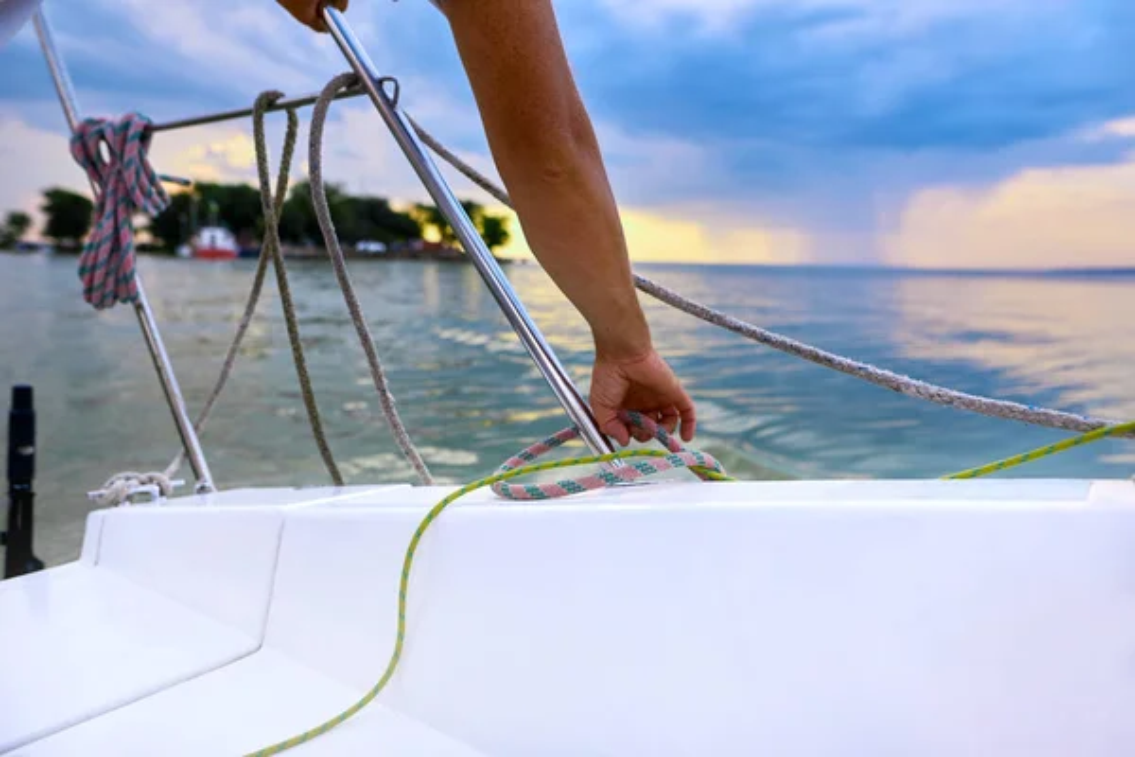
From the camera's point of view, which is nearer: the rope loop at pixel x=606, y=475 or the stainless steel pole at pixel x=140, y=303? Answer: rope loop
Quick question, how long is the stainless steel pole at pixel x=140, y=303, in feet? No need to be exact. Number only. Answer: 2
